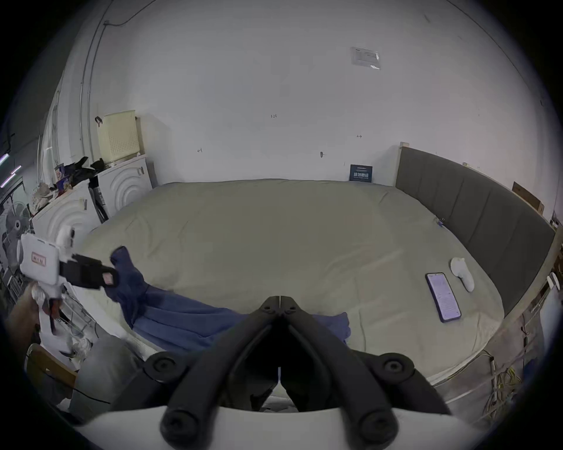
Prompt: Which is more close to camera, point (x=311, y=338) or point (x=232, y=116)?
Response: Point (x=311, y=338) is the nearer one.

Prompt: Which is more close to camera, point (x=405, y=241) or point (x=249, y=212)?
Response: Point (x=405, y=241) is the nearer one.

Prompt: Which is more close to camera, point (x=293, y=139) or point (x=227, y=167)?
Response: Point (x=293, y=139) is the nearer one.

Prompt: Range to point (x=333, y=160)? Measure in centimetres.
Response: It's roughly 111.6 centimetres from the lens.

